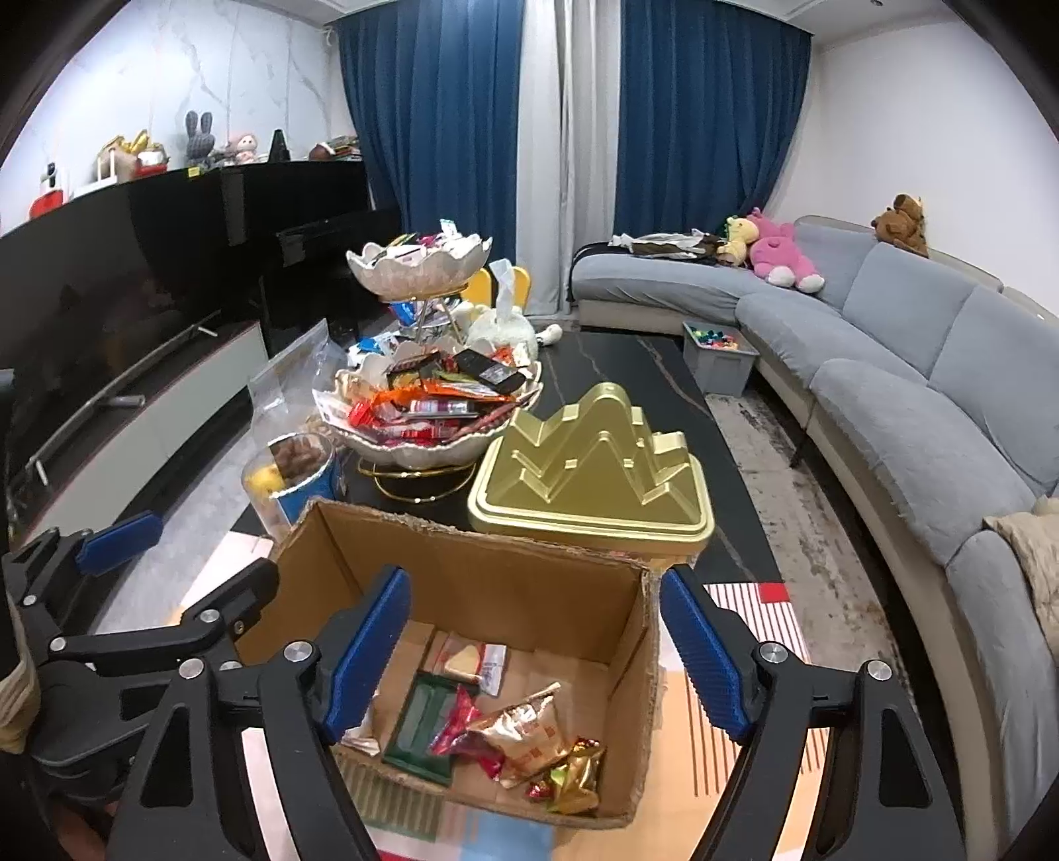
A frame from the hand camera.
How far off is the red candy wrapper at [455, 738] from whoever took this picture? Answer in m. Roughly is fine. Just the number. 0.22
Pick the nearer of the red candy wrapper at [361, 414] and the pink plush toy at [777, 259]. red candy wrapper
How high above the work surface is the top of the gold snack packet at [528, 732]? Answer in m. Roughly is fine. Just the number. 0.07
